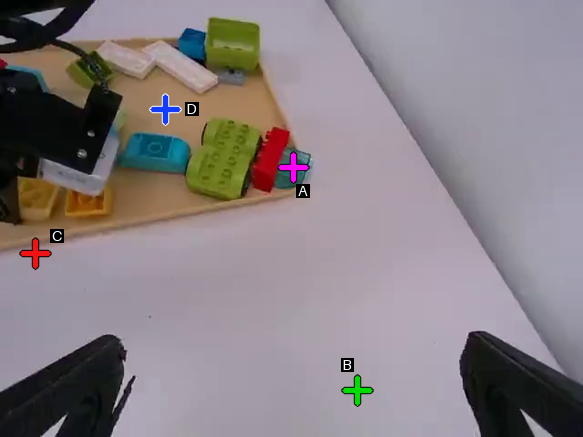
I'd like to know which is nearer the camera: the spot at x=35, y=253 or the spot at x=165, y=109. spot at x=35, y=253
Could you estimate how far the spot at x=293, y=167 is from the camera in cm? 36.5
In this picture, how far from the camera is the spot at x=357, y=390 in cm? 29.5
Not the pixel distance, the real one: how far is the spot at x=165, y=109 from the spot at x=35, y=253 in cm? 20.4
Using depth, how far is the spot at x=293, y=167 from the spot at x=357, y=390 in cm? 21.3
